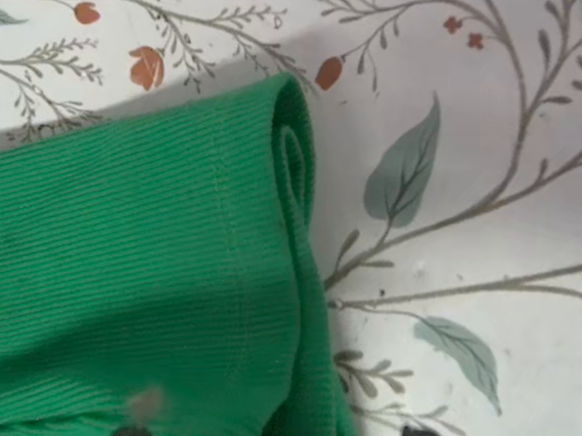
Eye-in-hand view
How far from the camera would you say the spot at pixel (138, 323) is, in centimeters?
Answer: Close to 16.1 centimeters.
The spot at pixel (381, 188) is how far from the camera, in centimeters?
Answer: Roughly 15.5 centimeters from the viewpoint.
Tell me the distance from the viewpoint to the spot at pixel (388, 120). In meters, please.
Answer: Close to 0.152 meters.
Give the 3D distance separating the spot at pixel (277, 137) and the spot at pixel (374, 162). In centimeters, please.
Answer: I get 2.7 centimeters.
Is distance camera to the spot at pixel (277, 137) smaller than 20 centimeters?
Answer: Yes
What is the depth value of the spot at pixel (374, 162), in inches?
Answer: Around 6.1 inches.
